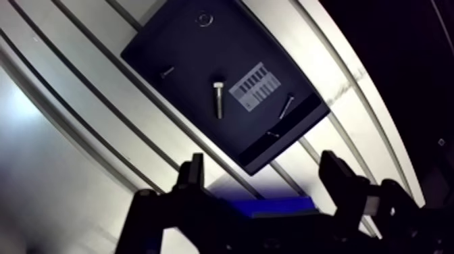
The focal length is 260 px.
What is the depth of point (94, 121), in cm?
32.2
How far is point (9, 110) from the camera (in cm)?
30.4
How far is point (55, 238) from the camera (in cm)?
41.5
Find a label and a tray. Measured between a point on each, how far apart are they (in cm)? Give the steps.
Label: pixel (255, 86), depth ≈ 29.2 cm
Tray: pixel (183, 41), depth ≈ 27.3 cm
Difference across the image ≈ 9.4 cm
Depth difference = 29.2 − 27.3 = 1.9 cm
Distance = √(difference across the image² + depth difference²) = √(9.4² + 1.9²) = 9.6 cm
